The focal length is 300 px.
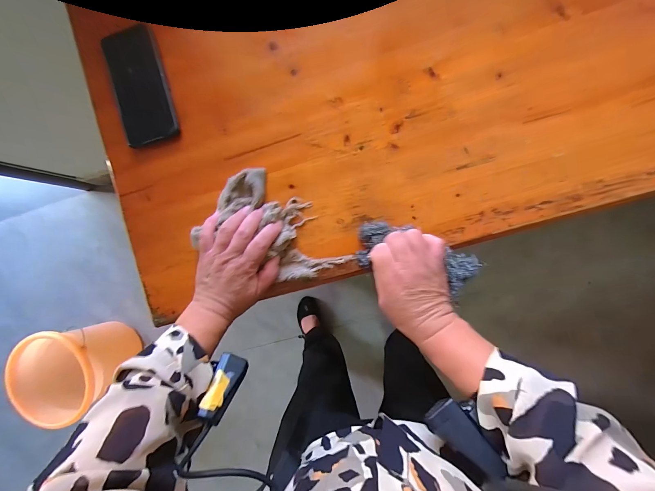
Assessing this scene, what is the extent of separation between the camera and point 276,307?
1.211 metres

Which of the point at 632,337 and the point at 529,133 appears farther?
the point at 632,337

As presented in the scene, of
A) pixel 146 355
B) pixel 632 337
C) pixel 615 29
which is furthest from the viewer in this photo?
pixel 632 337

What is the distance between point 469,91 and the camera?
1.253ft

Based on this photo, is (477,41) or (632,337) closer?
(477,41)

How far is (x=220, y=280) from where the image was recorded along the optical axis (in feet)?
1.224

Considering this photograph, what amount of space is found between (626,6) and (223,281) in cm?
58.5

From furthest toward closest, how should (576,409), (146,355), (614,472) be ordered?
(146,355) > (576,409) > (614,472)

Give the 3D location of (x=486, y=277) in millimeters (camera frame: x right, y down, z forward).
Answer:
(543, 108, 1028)

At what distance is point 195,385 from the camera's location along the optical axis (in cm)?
31.2

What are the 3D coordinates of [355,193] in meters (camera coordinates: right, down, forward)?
(0.037, -0.069, 0.402)

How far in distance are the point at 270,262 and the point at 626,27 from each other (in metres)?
0.514

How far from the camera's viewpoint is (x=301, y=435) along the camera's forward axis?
0.403 m

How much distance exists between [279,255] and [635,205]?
1.158 metres

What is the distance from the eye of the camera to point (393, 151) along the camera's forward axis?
396mm

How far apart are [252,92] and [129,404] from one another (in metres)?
0.390

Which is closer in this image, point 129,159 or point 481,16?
point 481,16

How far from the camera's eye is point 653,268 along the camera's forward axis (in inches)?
36.96

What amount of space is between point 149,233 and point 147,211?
31mm

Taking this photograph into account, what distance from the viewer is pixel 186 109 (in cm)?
42.0

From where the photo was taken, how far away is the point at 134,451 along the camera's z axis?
0.240m

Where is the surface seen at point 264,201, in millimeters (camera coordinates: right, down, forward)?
(-86, -60, 413)

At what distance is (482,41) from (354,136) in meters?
0.197
